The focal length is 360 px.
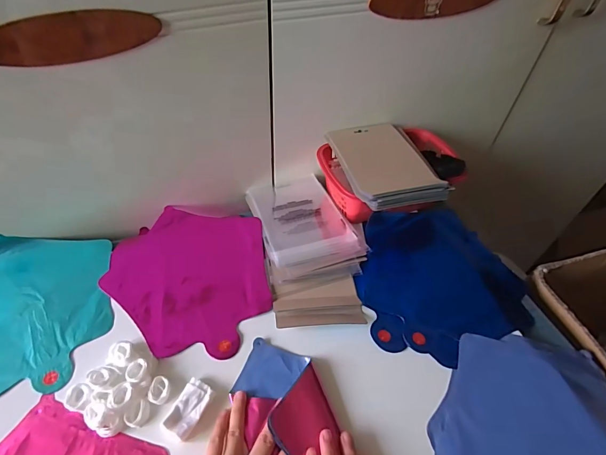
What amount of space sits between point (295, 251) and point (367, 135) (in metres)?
0.235

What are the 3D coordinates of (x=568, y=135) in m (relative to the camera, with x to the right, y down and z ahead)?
(0.784, -0.272, 1.131)

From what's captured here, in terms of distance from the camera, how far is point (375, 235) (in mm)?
563

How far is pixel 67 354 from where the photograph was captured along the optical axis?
41.8cm

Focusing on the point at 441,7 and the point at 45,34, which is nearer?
the point at 45,34

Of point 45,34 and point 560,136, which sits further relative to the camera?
point 560,136

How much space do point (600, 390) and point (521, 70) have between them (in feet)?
1.670

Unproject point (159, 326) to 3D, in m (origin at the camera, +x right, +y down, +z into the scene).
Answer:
(-0.185, 0.127, 0.447)

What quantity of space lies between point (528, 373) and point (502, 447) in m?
0.095

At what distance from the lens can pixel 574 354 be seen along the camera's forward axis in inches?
18.98

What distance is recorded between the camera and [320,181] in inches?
25.57

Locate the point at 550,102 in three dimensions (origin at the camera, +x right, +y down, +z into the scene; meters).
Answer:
(0.730, -0.372, 1.125)

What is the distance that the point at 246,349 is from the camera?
0.436 metres

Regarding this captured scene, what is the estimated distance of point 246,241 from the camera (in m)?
0.542

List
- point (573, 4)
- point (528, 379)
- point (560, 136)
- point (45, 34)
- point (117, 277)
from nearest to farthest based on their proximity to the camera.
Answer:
point (45, 34) → point (528, 379) → point (117, 277) → point (573, 4) → point (560, 136)

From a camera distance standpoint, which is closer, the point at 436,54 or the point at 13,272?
the point at 13,272

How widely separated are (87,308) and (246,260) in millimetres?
223

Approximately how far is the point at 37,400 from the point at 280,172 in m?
0.505

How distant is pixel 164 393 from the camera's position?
38.8cm

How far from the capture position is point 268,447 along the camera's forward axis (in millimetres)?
357

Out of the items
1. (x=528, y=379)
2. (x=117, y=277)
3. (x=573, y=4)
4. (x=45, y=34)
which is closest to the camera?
(x=45, y=34)

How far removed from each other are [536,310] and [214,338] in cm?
44.2

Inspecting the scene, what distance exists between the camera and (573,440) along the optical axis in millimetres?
400
